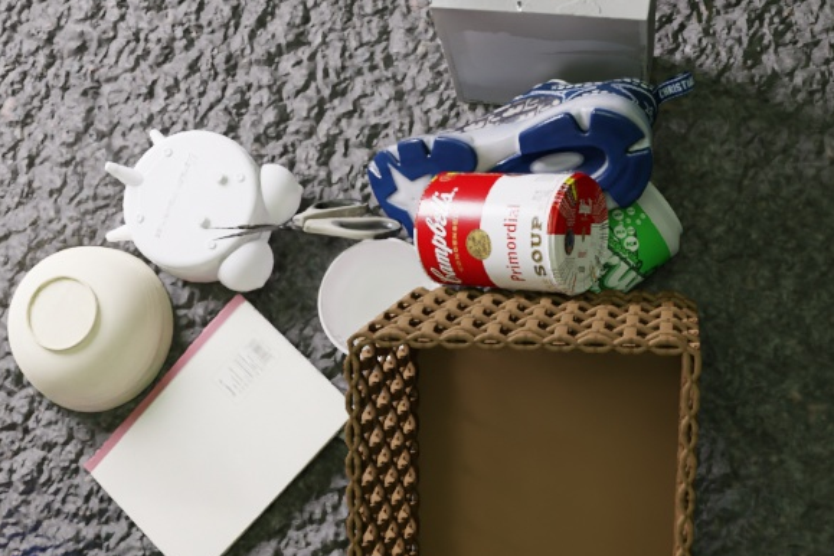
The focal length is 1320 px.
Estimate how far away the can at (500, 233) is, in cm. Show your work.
Edge pixels: (415, 233), (607, 233)
Physical span across the line of sight ≈ 14.2 cm
Apparent span = 607 - 415 = 192 px
Distance from the camera = focal length * physical span / apparent span = 1320 * 14.2 / 192 = 97.6 cm
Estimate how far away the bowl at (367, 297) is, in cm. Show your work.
Edge pixels: (319, 321), (417, 251)
Physical span across the line of sight ≈ 10.1 cm
Apparent span = sqrt((417 - 319)^2 + (321 - 251)^2) = 120 px
Distance from the camera = focal length * physical span / apparent span = 1320 * 10.1 / 120 = 111.1 cm
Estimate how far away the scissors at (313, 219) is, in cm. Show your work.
Edge pixels: (202, 224), (400, 224)
Physical span across the line of sight ≈ 16.3 cm
Apparent span = 400 - 202 = 198 px
Distance from the camera = focal length * physical span / apparent span = 1320 * 16.3 / 198 = 108.7 cm
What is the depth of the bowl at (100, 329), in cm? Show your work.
Edge pixels: (7, 329), (173, 329)
Physical span across the line of sight ≈ 14.6 cm
Apparent span = 173 - 7 = 166 px
Distance from the camera = focal length * physical span / apparent span = 1320 * 14.6 / 166 = 116.1 cm
